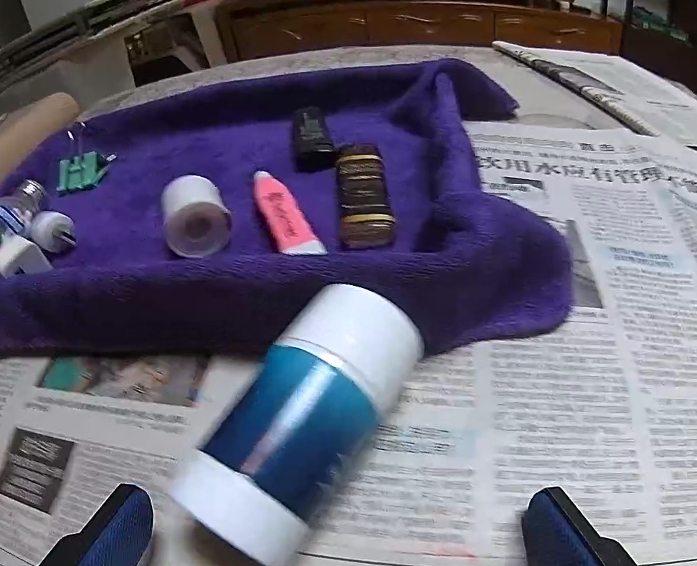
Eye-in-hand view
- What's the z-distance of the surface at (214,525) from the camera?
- 8.0 cm
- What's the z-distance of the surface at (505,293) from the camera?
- 14.4 cm
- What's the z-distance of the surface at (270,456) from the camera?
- 9.1 cm
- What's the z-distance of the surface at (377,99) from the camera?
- 28.3 cm
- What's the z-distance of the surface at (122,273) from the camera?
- 14.1 cm
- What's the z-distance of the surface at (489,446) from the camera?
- 12.0 cm
